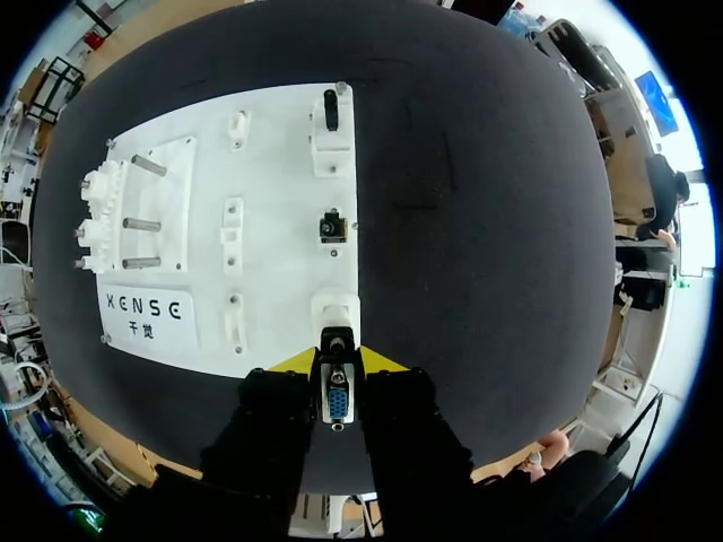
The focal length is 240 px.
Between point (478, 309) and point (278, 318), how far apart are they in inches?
6.78

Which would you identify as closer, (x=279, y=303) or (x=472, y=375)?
(x=279, y=303)

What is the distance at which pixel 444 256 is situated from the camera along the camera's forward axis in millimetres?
188

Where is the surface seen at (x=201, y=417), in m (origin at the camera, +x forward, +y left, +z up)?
(0.178, 0.154, -0.162)

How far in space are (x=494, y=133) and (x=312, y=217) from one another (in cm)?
20.3

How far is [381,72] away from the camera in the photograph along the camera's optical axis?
176 mm

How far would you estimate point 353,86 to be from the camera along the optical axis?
0.175 meters

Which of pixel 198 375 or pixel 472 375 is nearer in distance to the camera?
pixel 198 375

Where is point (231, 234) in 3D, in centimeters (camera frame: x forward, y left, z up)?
(16.3, 8.8, 2.2)

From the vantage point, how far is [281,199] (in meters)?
0.169

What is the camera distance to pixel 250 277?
6.70 inches

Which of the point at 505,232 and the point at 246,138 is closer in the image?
the point at 246,138

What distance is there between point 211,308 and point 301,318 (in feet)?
0.248

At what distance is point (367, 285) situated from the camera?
18.5 cm

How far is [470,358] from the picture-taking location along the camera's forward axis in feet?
0.637

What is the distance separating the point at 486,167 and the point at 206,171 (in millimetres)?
251

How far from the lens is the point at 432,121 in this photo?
181mm

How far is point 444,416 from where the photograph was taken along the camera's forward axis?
0.641 ft

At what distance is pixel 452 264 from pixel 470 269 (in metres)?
0.019

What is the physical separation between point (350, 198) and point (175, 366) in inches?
8.70

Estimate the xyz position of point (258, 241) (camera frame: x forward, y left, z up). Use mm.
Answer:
(169, 67, 17)
